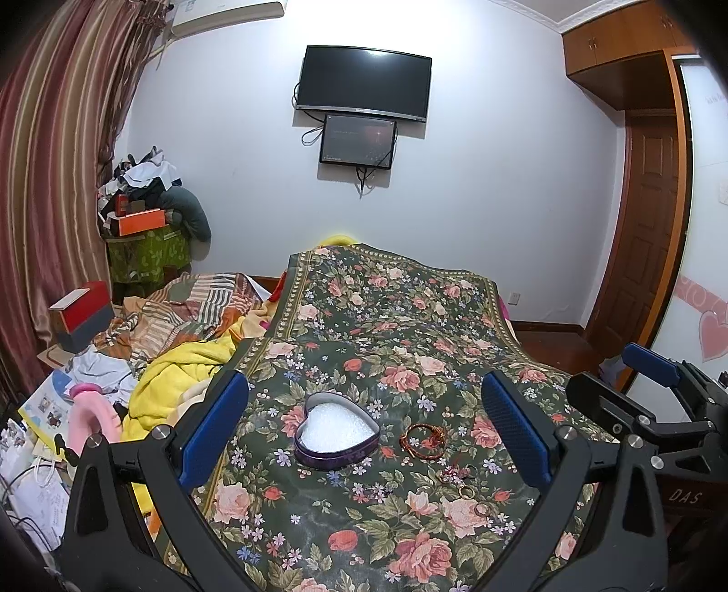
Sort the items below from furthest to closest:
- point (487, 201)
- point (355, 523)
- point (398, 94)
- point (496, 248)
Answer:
point (496, 248) > point (487, 201) > point (398, 94) > point (355, 523)

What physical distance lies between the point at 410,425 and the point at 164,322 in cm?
76.6

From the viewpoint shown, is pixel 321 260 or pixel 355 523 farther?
pixel 321 260

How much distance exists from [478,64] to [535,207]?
3.341 feet

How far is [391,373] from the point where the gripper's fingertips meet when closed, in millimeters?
294

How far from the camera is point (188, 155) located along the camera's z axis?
134.8cm

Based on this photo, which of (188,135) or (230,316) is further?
(188,135)

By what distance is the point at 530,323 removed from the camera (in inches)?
74.62

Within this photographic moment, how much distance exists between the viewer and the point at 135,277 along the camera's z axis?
1.174m

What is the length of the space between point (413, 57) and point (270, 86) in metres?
0.841

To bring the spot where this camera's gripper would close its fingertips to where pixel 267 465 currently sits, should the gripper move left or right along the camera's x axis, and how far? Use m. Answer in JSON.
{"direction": "left", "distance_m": 0.107}

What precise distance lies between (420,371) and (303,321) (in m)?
0.323

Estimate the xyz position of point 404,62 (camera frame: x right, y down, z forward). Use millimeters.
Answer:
(221, -1291, 1158)

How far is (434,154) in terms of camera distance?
4.700 ft

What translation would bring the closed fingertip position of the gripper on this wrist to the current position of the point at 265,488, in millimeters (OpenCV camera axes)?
(-104, 170, 96)

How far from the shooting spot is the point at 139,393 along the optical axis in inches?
13.73

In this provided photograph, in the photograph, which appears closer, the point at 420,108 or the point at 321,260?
the point at 321,260

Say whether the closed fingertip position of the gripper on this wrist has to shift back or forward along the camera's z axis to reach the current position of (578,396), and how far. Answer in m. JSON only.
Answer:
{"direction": "back", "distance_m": 0.033}

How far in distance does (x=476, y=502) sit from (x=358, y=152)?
4.938ft

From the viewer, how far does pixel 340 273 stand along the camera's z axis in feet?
2.721

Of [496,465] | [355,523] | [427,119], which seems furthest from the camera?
[427,119]

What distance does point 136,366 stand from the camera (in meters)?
0.510

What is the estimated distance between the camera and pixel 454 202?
1.548m

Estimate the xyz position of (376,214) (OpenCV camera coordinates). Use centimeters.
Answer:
(6.2, -45.4, 157.2)

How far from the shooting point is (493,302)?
3.041ft

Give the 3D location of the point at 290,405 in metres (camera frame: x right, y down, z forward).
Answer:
(-0.101, 0.150, 0.346)

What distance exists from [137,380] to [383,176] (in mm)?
1479
